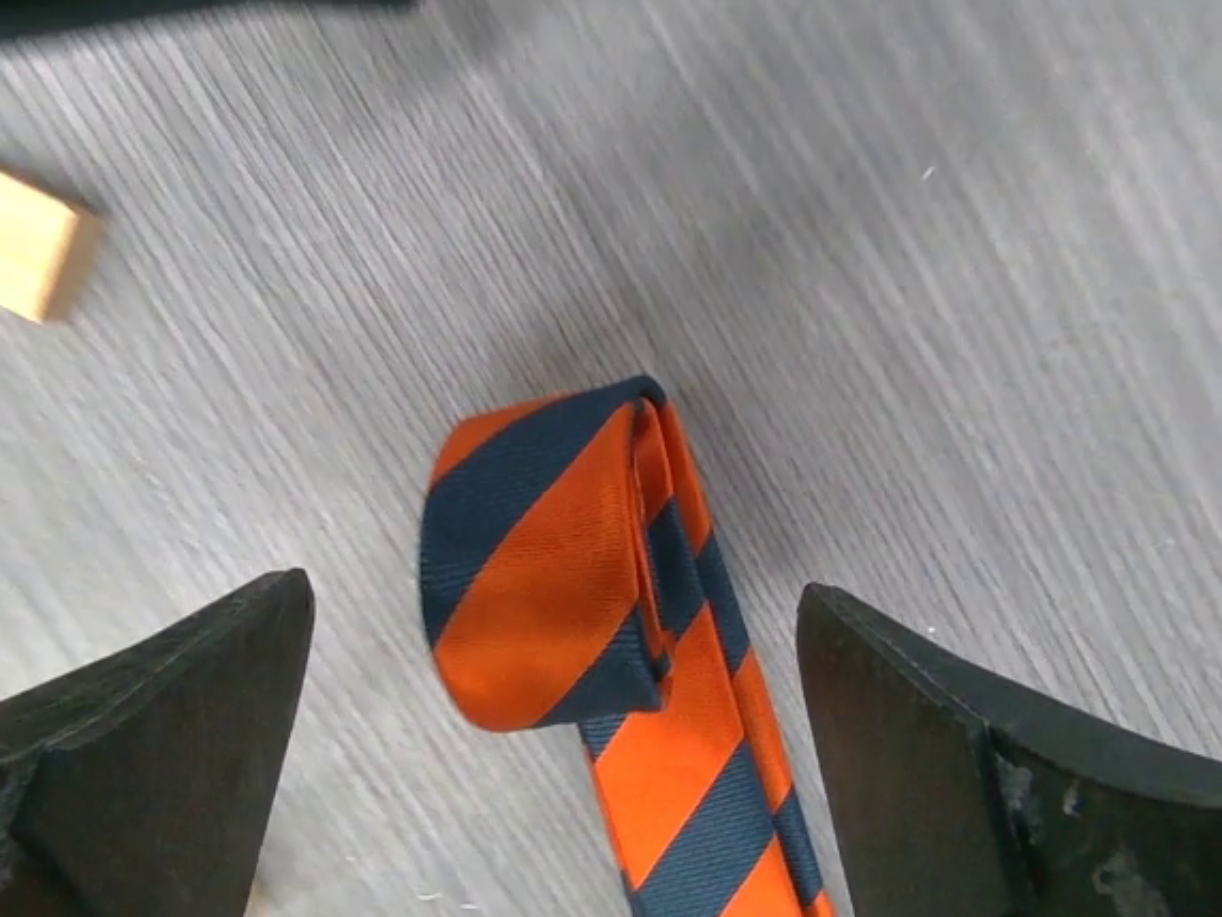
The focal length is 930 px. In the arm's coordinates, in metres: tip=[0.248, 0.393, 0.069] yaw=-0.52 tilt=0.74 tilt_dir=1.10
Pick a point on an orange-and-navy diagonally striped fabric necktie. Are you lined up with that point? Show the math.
Orange-and-navy diagonally striped fabric necktie: pixel (582, 618)
Where the gripper would land if lowered straight down: (545, 598)
Gap right in the picture ≈ 0.006 m
Gap up in the picture ≈ -0.002 m
Picture right, in the arm's axes = (cos(yaw), sin(yaw)) = (cos(-0.52), sin(-0.52)) = (0.868, -0.497)
Picture up, in the arm's axes = (-sin(yaw), cos(yaw)) = (0.497, 0.868)
Move = gap right * picture right + gap up * picture up = 0.006 * (0.868, -0.497) + (-0.002) * (0.497, 0.868) = (0.004, -0.005) m
Goal = tip + move = (0.248, 0.393) + (0.004, -0.005) = (0.252, 0.388) m
Length of the move = sqrt(0.004^2 + (-0.005)^2) = 0.006 m
Lined up (within 0.02 m)? 0.006 < 0.02, so yes
